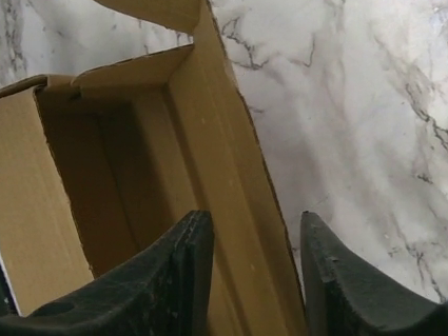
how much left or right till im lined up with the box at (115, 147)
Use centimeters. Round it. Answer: 8 to the left
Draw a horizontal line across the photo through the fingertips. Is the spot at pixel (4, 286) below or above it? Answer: below
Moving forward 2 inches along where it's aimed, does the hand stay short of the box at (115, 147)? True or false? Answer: true
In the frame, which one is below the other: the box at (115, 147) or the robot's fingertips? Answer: the robot's fingertips
